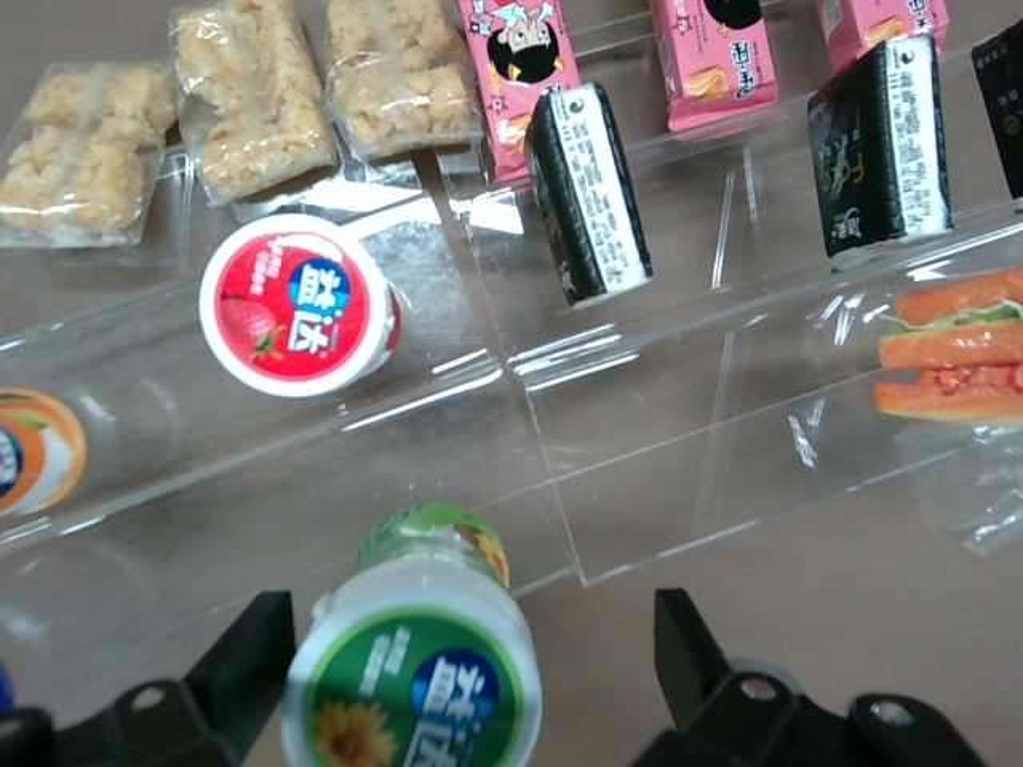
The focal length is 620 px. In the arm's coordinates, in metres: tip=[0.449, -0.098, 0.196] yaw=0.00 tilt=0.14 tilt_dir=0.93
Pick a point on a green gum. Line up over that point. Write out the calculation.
Green gum: pixel (411, 678)
Spot straight below the gripper: (480, 596)
Gap right in the picture ≈ -0.014 m
Gap up in the picture ≈ -0.006 m
Picture right, in the arm's axes = (cos(yaw), sin(yaw)) = (cos(0.00), sin(0.00)) = (1.000, 0.000)
Picture up, in the arm's axes = (-sin(yaw), cos(yaw)) = (0.000, 1.000)
Move = gap right × picture right + gap up × picture up = -0.014 × (1.000, 0.000) + (-0.006) × (0.000, 1.000) = (-0.014, -0.006) m
New position = tip + move = (0.449, -0.098) + (-0.014, -0.006) = (0.435, -0.104) m
Length of the move = √((-0.014)² + (-0.006)²) = 0.015 m
Lined up already (within 0.02 m)? 0.015 < 0.02, so yes
